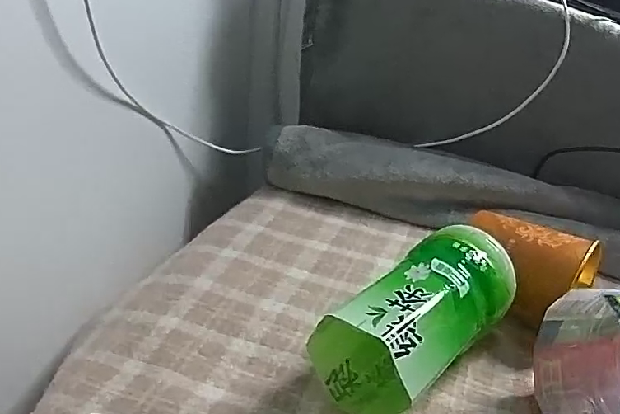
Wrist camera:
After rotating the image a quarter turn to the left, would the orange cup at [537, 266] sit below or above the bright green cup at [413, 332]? above
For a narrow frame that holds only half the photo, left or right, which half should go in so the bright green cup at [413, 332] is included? right
